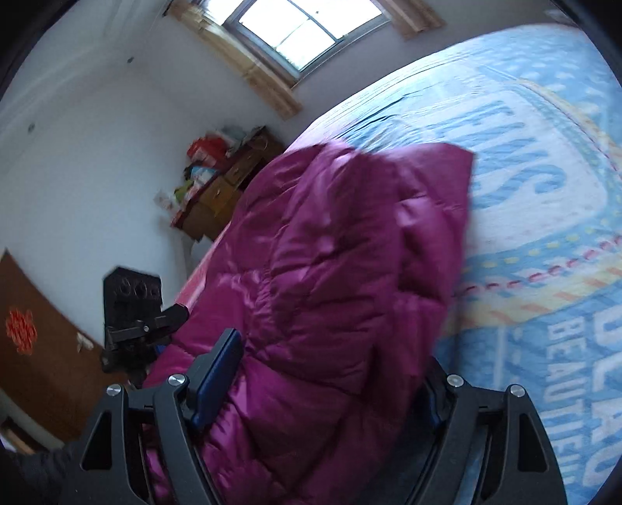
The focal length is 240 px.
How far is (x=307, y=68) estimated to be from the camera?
150.0 cm

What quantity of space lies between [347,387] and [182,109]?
297.4 cm

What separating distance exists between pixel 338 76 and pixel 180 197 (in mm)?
1617

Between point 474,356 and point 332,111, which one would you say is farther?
point 332,111

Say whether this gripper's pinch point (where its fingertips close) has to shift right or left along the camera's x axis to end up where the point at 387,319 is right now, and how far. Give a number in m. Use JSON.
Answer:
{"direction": "right", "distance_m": 0.028}

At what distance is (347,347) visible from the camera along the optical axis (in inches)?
3.63

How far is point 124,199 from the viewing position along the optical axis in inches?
60.74

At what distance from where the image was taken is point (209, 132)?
1.936 meters

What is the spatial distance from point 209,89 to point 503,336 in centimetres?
275.7

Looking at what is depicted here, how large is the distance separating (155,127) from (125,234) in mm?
1168

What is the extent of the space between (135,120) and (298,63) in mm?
1694

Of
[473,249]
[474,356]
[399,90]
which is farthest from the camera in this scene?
[399,90]

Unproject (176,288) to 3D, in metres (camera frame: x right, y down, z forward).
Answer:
(-1.161, 0.192, 1.800)

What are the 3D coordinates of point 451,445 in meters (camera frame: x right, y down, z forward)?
(0.039, 0.051, 0.045)

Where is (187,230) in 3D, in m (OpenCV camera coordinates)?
(-1.077, -0.307, 1.842)

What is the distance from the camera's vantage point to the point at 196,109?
2015 millimetres

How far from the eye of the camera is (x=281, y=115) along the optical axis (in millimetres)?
1766

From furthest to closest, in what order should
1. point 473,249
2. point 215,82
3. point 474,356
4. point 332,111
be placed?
point 215,82, point 332,111, point 473,249, point 474,356

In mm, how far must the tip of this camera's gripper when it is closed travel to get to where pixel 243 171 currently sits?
1982

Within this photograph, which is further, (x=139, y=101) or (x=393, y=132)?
(x=139, y=101)

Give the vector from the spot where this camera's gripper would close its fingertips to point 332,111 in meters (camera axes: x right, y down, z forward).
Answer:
(0.082, -0.717, 0.772)

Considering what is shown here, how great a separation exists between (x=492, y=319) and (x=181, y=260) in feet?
7.085

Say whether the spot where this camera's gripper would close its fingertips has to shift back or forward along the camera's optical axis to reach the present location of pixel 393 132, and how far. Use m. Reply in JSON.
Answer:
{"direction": "forward", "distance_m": 0.170}

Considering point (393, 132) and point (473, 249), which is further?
point (393, 132)

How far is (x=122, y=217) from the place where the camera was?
1524mm

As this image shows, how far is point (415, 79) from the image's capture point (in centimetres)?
44.4

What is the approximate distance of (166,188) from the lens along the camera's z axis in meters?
1.830
